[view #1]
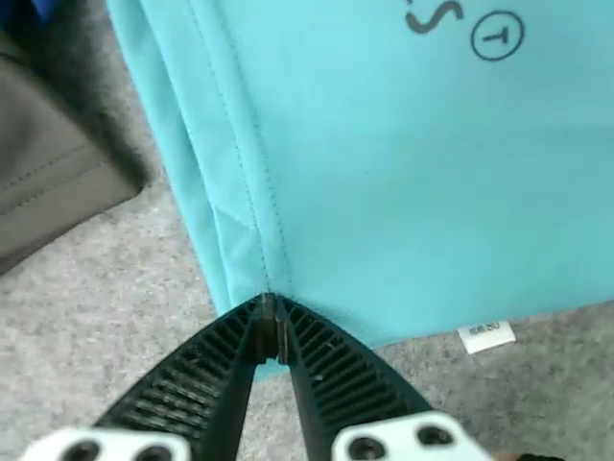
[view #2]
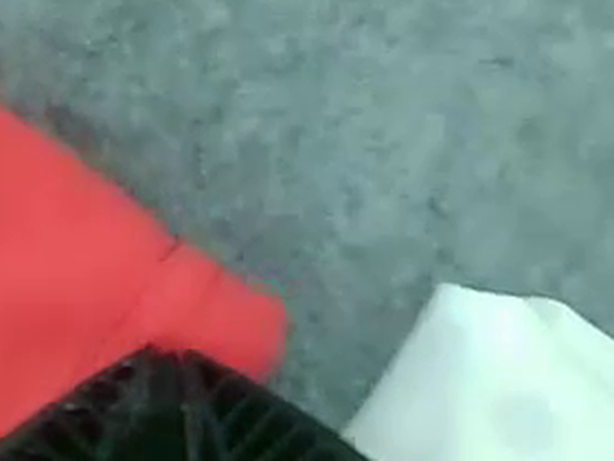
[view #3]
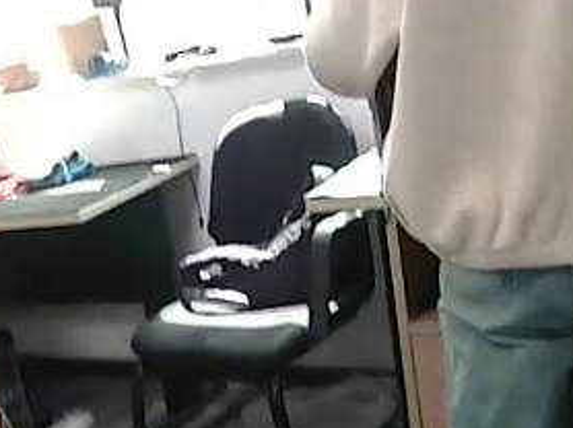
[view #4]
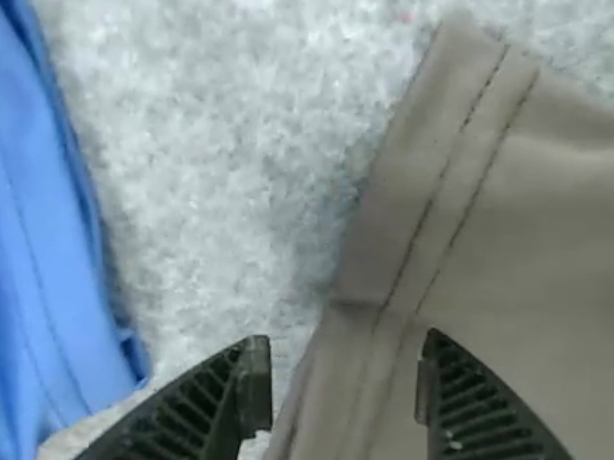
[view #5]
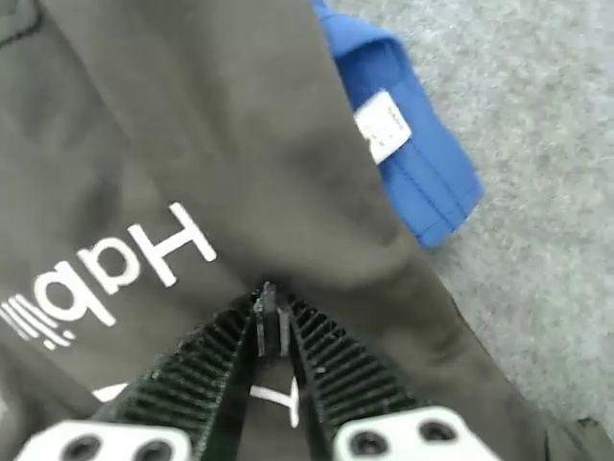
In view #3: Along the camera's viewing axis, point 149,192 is 260 cm out.
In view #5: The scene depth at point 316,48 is 11 cm.
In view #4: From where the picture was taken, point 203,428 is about 10 cm away.
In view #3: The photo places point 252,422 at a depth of 252 cm.
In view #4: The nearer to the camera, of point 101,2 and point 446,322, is point 101,2.
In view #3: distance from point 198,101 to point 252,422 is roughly 91 cm
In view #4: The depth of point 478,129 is 11 cm.
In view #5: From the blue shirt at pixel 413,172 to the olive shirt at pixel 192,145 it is 7 cm.
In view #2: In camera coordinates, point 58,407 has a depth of 12 cm.
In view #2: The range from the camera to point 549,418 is 15 cm.
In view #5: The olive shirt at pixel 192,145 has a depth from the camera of 12 cm.
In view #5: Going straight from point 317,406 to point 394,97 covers 9 cm.
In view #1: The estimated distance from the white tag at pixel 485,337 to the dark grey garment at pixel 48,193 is 14 cm.
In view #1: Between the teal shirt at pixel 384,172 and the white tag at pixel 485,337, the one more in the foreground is the teal shirt.
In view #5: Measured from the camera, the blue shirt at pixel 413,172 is 14 cm away.
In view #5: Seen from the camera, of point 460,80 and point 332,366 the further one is point 460,80.
